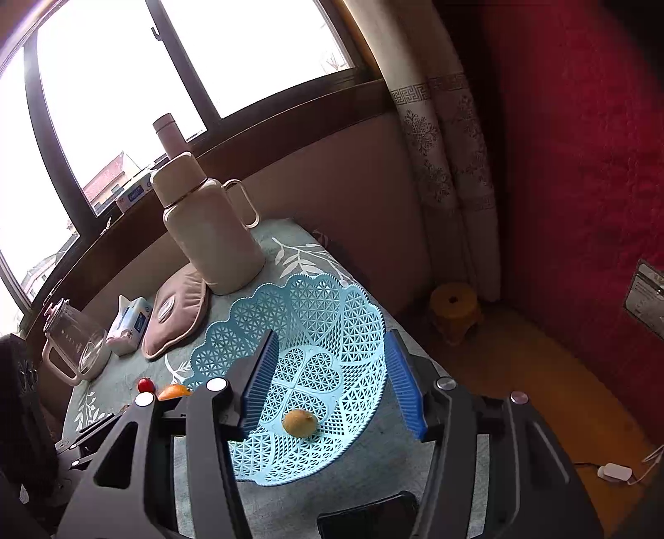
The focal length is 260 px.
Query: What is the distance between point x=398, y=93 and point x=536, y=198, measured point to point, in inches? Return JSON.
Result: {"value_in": 21.0}
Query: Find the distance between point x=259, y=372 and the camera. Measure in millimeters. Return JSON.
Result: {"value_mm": 88}
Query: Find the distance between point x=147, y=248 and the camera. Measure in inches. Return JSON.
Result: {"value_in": 21.7}
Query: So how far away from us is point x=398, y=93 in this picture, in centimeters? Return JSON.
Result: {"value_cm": 58.9}
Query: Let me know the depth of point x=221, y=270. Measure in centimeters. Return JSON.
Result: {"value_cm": 40.4}
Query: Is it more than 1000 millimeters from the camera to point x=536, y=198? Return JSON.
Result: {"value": false}
